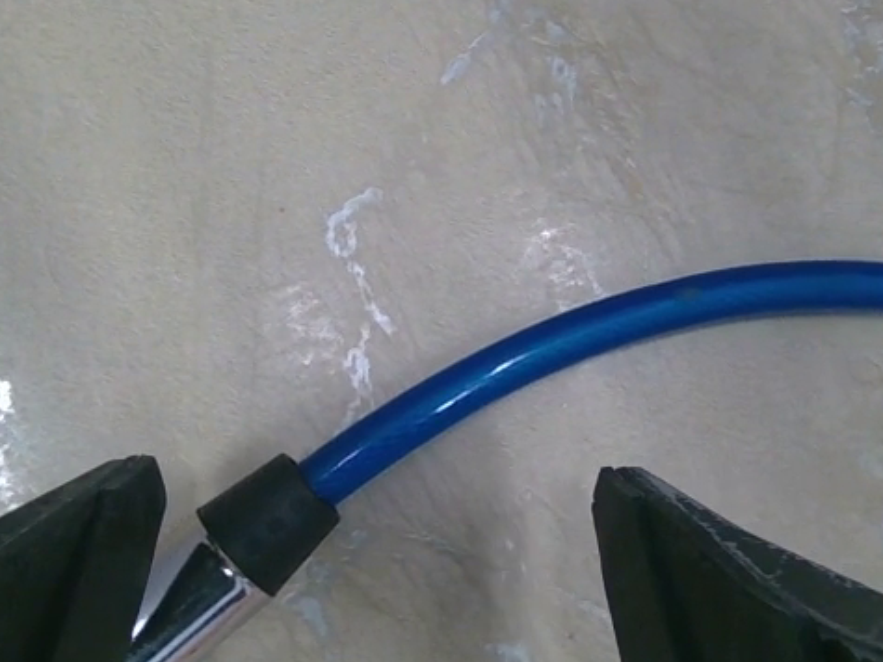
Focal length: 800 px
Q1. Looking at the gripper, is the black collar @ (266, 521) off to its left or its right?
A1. left

